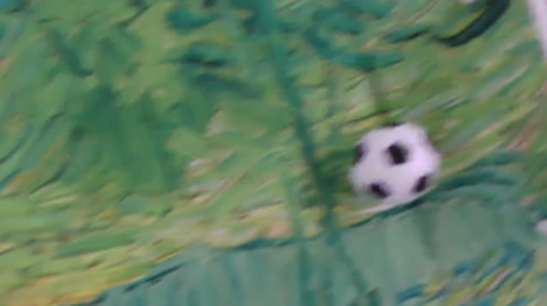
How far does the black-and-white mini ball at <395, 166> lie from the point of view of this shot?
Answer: The camera depth at the black-and-white mini ball at <395, 166> is 13.2 inches.
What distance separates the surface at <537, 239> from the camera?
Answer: The distance from the camera to the surface at <537, 239> is 15.0 inches.
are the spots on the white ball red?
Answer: no, the spots on the white ball are black.
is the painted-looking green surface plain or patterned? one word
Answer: patterned
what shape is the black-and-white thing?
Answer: round, like a ball
